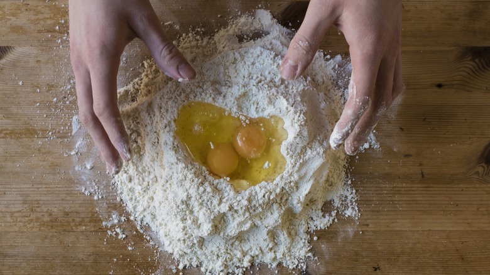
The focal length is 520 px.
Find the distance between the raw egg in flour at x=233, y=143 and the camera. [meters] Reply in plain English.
The z-distance from the camera to the raw egg in flour at x=233, y=143 is 0.435 m.

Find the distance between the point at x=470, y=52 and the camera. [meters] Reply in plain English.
The z-distance from the camera to the point at x=470, y=52 is 0.476 m.

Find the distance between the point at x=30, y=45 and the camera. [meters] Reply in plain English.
The z-distance from the camera to the point at x=30, y=45 is 0.470 m.

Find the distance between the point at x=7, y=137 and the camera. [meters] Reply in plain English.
The z-distance from the camera to the point at x=7, y=137 is 0.460 m.

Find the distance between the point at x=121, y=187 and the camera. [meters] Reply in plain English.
The z-distance from the camera to the point at x=121, y=187 is 0.451 m.

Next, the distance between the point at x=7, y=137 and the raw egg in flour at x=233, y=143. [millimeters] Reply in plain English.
The real-world distance between the point at x=7, y=137 and the raw egg in flour at x=233, y=143 is approximately 204 mm.

